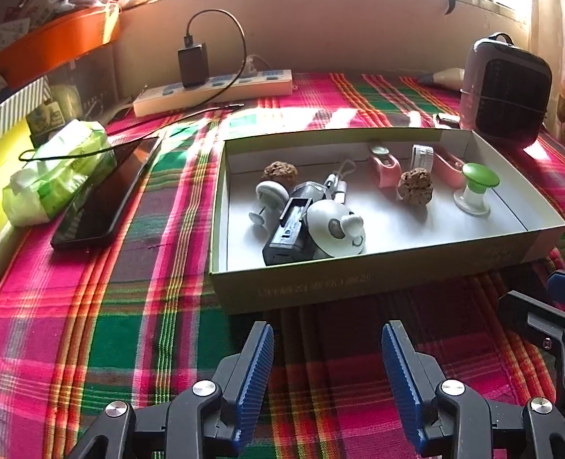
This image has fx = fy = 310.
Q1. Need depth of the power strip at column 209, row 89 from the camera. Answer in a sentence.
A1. The depth of the power strip at column 209, row 89 is 0.418 meters.

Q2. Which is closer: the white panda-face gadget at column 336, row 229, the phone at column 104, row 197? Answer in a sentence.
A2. Looking at the white panda-face gadget at column 336, row 229 and the phone at column 104, row 197, the camera sits closer to the white panda-face gadget.

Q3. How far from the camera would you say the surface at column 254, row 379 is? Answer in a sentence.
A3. The photo places the surface at column 254, row 379 at a depth of 0.087 meters.

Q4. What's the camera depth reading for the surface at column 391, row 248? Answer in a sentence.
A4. From the lens, the surface at column 391, row 248 is about 0.193 meters away.

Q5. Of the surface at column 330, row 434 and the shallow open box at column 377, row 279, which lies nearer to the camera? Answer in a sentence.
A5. Of the surface at column 330, row 434 and the shallow open box at column 377, row 279, the camera is closer to the surface at column 330, row 434.

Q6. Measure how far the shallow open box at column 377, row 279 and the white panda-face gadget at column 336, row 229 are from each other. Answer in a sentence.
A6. A straight line from the shallow open box at column 377, row 279 to the white panda-face gadget at column 336, row 229 would be 0.037 meters long.

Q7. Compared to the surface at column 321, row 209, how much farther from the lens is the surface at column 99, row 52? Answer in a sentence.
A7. Seen from the camera, the surface at column 99, row 52 lies further off than the surface at column 321, row 209 by about 0.247 meters.

